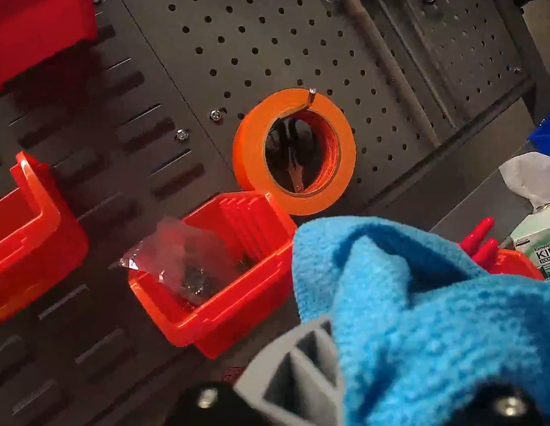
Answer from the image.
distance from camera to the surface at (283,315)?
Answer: approx. 436 millimeters
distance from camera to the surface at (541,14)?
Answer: approx. 729 millimeters
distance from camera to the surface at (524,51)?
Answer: approx. 565 millimeters
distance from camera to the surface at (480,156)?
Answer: approx. 531 millimeters
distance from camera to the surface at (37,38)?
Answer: approx. 329 millimeters
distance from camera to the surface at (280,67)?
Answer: approx. 451 millimeters
